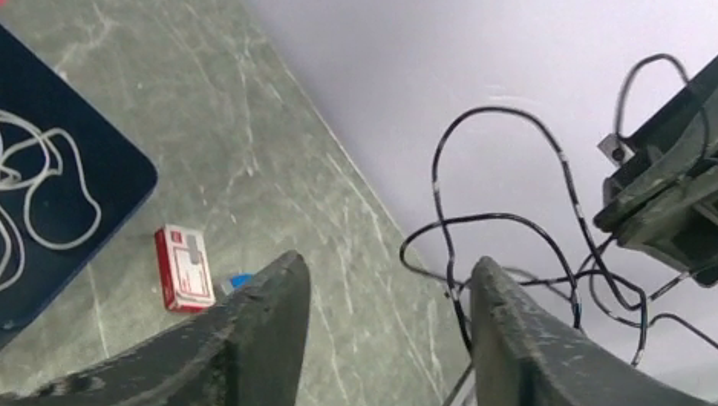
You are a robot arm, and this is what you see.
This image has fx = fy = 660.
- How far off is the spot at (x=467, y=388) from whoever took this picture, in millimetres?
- I'd say 762 mm.
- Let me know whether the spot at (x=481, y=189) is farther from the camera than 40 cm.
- Yes.
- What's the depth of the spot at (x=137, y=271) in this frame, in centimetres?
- The camera is 52 cm from the spot at (x=137, y=271).
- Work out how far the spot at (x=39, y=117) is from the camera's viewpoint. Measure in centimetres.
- Maybe 51 cm.
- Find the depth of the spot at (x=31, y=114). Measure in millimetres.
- Looks like 506 mm.
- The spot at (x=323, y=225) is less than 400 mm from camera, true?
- No.
